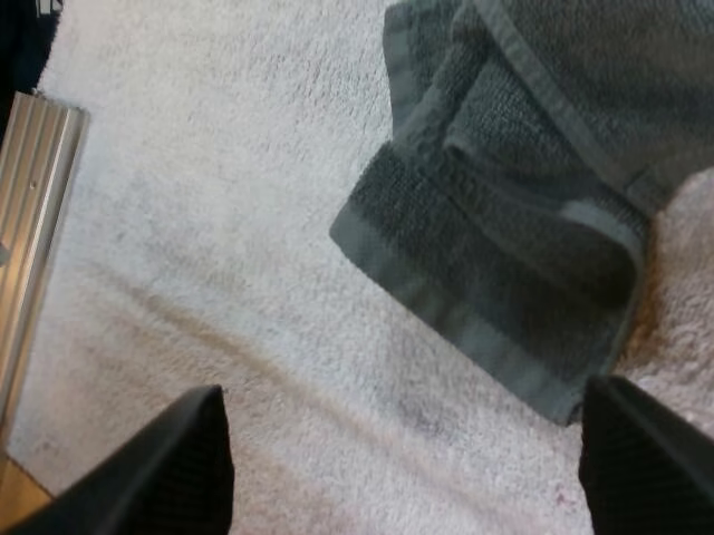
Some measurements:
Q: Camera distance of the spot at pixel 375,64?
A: 36.3 cm.
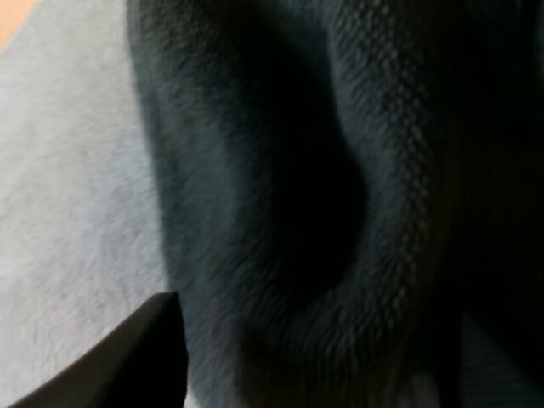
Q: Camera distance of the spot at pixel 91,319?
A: 27.8 cm.
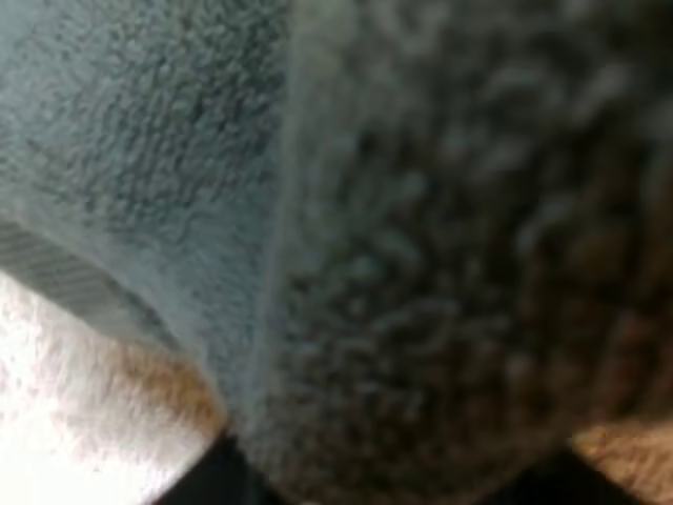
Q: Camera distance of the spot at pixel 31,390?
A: 15.7 cm.
